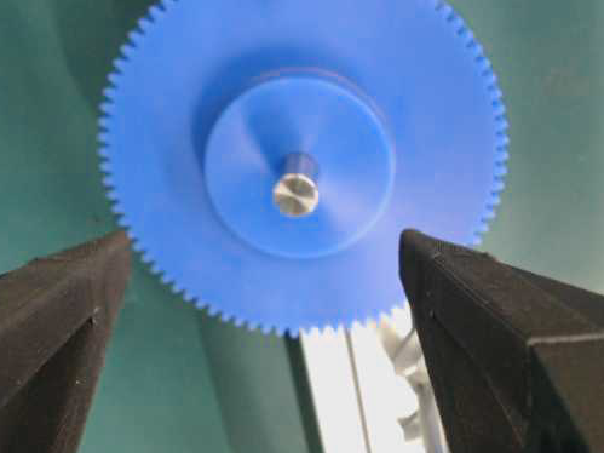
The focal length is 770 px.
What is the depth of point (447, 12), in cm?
20.4
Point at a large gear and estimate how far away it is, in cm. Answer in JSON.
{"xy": [318, 57], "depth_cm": 20.6}
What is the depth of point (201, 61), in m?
0.208
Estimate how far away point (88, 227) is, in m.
0.293
